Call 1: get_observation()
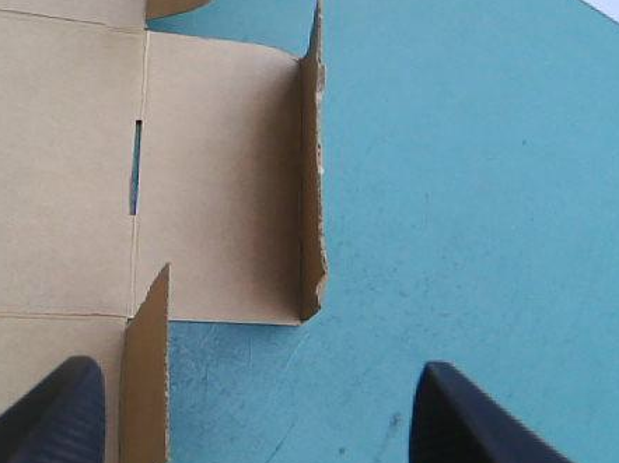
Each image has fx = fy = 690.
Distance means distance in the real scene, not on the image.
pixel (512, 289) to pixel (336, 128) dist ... 15.4 centimeters.
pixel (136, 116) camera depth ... 41.5 centimeters.
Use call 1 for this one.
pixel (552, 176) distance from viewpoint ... 49.7 centimeters.
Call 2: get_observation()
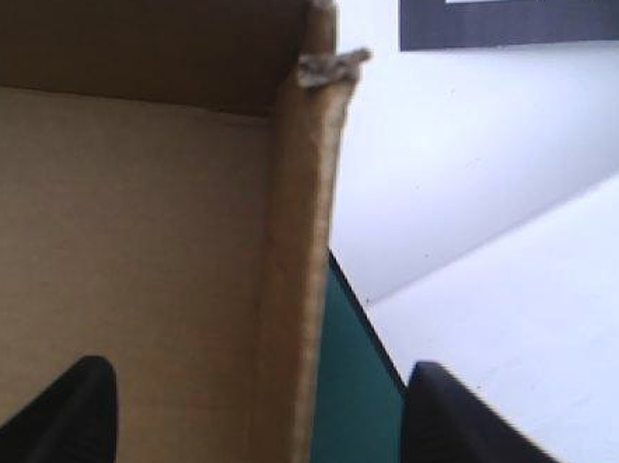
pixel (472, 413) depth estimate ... 10.2 centimeters.
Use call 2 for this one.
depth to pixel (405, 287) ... 23.8 centimeters.
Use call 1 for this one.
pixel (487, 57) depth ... 50.8 centimeters.
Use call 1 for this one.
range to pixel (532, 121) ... 50.4 centimeters.
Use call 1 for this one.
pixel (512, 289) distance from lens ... 46.2 centimeters.
